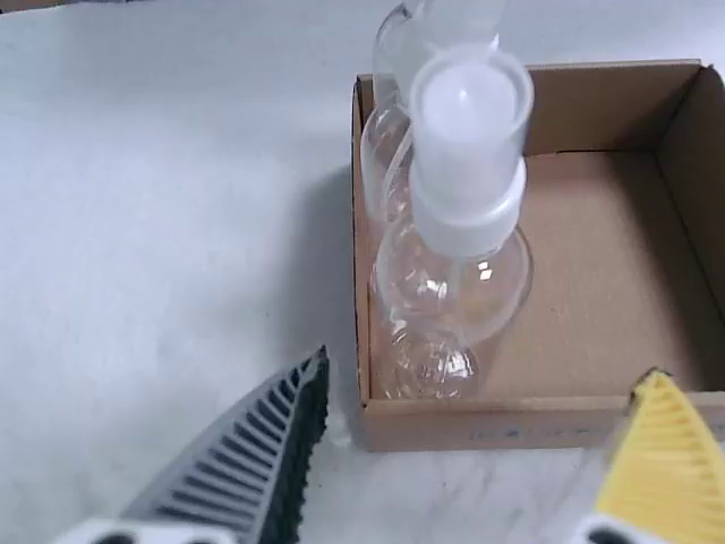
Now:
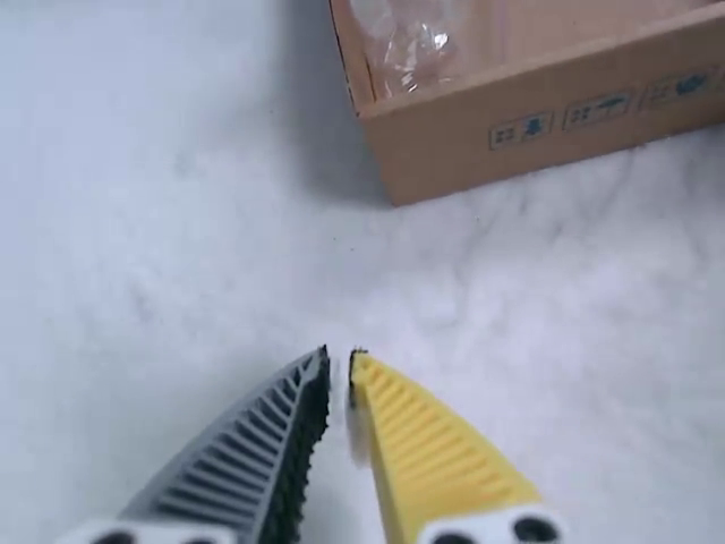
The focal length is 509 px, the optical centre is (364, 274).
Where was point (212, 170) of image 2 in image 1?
[196, 361]
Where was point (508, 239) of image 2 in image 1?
[469, 515]
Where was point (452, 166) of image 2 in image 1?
[432, 440]
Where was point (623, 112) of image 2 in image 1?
[586, 435]
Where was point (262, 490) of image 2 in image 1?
on the gripper
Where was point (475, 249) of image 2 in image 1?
[437, 518]
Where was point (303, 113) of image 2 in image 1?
[297, 325]
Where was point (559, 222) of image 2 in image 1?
[516, 508]
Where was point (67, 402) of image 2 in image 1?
out of view
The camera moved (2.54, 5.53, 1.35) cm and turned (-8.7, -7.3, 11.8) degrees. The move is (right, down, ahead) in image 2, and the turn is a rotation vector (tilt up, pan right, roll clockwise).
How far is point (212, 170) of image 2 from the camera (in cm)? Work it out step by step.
In image 1: (196, 361)
Lens distortion: small
With the camera's turn undone = (196, 361) rotated by (8.7, 7.3, -11.8) degrees = (280, 306)
Shift in y = 306 − 170 = 136 px
Pixels from centre = 306 − 274 = 32 px
Depth = (focal length × move down − pixels from centre × move ahead) / shift = (509 × 5.53 − 32 × 1.35) / 136 = (2814.77 − 43.2) / 136 = 2771.57 / 136 = 20.4 cm
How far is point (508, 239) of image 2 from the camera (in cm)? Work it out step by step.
In image 1: (469, 515)
Lens distortion: small
With the camera's turn undone = (469, 515) rotated by (8.7, 7.3, -11.8) degrees = (570, 402)
Shift in y = 402 − 239 = 163 px
Pixels from centre = 402 − 274 = 128 px
Depth = (focal length × move down − pixels from centre × move ahead) / shift = (509 × 5.53 − 128 × 1.35) / 163 = (2814.77 − 172.8) / 163 = 2641.97 / 163 = 16.2 cm
